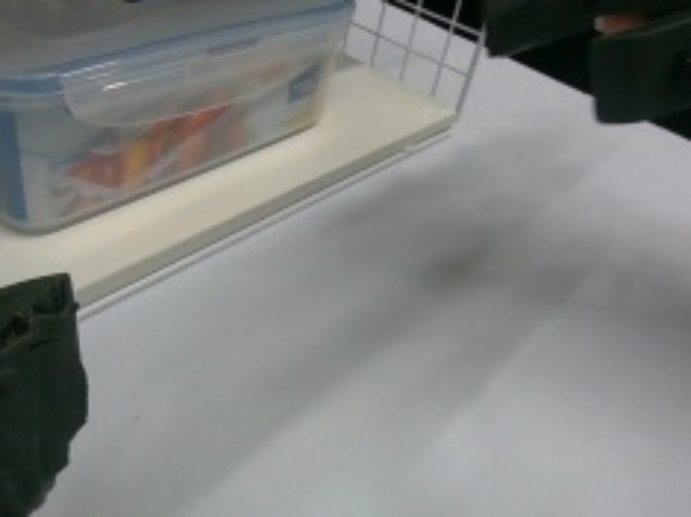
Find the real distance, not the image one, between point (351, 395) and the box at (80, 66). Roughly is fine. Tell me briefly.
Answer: Going straight from point (351, 395) to the box at (80, 66) covers 6 inches.
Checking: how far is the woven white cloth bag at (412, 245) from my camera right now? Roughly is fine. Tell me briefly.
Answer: There isn't a woven white cloth bag in this view.
